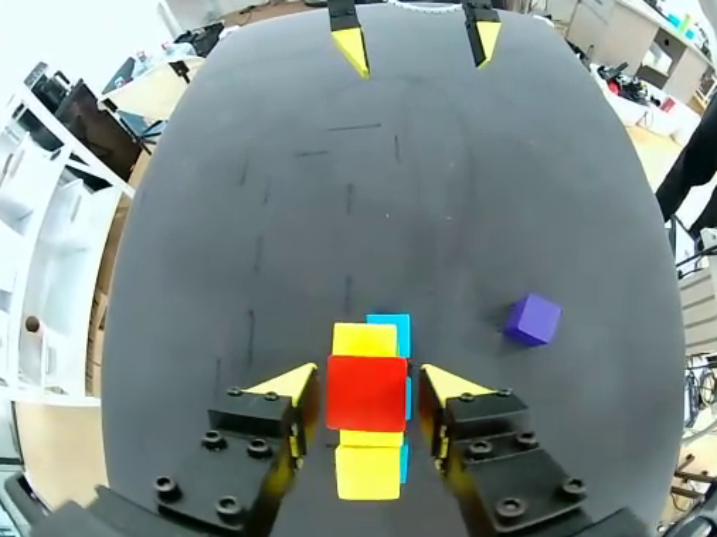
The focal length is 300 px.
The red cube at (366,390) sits 110 mm from the camera.
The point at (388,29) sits 361 mm from the camera.
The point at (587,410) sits 182 mm from the camera.
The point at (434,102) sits 297 mm from the camera.
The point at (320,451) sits 204 mm from the camera.
